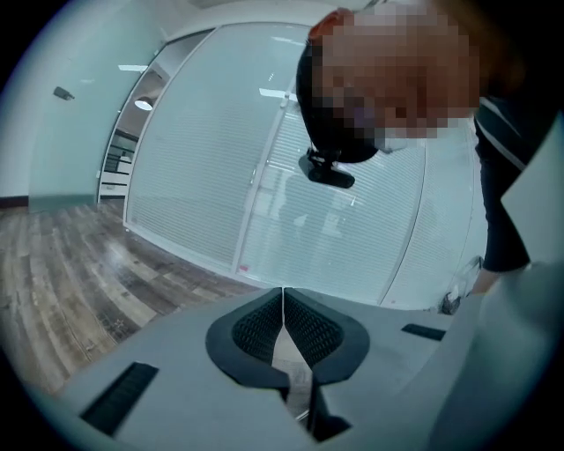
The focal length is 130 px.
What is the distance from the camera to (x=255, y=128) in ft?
2.096

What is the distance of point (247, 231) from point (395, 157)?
1026 millimetres

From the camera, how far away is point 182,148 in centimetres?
65.9

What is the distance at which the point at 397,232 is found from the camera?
2.300ft

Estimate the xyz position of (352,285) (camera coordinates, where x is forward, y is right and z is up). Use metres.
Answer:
(0.740, 0.449, -0.392)

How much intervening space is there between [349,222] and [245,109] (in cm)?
89.2

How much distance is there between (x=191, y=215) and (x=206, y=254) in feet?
0.822

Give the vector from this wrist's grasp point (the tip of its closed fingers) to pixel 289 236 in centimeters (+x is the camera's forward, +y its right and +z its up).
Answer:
(59.6, 3.2, -1.3)

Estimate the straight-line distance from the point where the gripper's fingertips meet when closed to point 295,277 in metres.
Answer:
0.676

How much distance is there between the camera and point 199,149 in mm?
659

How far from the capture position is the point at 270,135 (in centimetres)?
64.0

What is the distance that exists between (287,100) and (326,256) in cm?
93.9

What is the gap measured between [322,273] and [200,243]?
2.440ft

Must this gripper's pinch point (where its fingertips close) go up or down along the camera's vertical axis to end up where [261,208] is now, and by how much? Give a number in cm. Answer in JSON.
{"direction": "up", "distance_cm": 13.6}

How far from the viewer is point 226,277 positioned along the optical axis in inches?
28.83

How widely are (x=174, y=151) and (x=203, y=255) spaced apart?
2.318 ft

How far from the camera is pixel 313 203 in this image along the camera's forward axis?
0.683 m

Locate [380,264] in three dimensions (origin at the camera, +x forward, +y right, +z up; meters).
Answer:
(0.724, 0.632, -0.262)

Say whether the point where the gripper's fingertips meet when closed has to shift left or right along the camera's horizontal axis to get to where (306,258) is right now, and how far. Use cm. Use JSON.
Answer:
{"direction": "right", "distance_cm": 12.7}

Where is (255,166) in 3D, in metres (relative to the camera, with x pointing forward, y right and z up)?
(0.664, -0.142, 0.303)

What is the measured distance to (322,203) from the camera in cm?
68.2

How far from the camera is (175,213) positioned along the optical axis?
70.8cm
